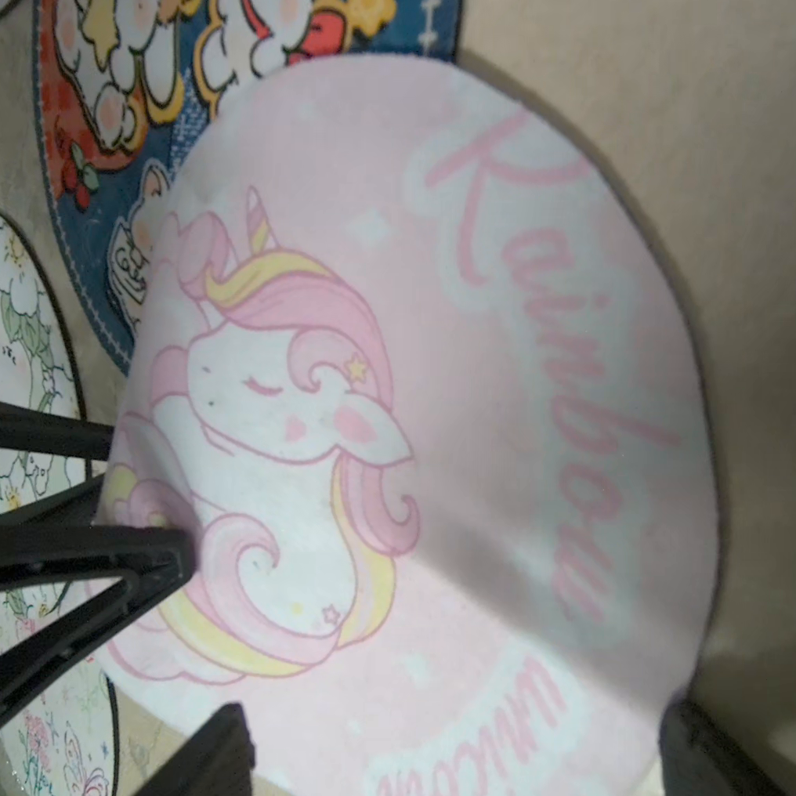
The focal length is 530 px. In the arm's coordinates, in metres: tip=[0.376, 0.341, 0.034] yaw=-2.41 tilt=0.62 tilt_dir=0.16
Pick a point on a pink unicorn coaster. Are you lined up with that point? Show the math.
Pink unicorn coaster: at (445, 462)
Going straight down, the gripper lands at: (513, 680)
Error right in the picture ≈ -0.016 m
Error up in the picture ≈ 0.044 m
Picture right, in the arm's axes = (cos(yaw), sin(yaw)) = (cos(-2.41), sin(-2.41)) = (-0.744, -0.668)
Picture up, in the arm's axes = (-sin(yaw), cos(yaw)) = (0.668, -0.744)
Move = error right × picture right + error up × picture up = -0.016 × (-0.744, -0.668) + 0.044 × (0.668, -0.744) = (0.041, -0.022) m
New position = tip + move = (0.376, 0.341) + (0.041, -0.022) = (0.417, 0.319) m
Length of the move = √(0.041² + (-0.022)²) = 0.047 m
Lined up (within 0.02 m)? 0.047 ≥ 0.02, so no
